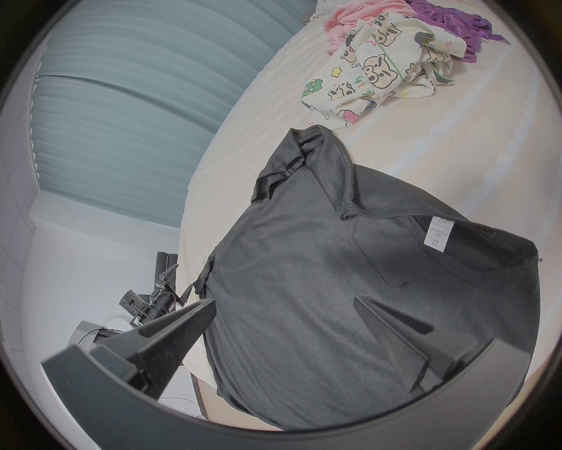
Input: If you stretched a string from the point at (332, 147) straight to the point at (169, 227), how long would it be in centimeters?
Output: 272.3
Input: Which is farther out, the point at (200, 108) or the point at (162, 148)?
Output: point at (162, 148)
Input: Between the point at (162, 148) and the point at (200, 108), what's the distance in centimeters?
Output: 58.5
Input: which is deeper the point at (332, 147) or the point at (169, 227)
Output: point at (169, 227)
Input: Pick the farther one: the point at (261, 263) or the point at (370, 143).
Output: point at (261, 263)
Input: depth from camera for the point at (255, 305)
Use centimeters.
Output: 24.0
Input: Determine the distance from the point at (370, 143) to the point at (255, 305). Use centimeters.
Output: 29.7
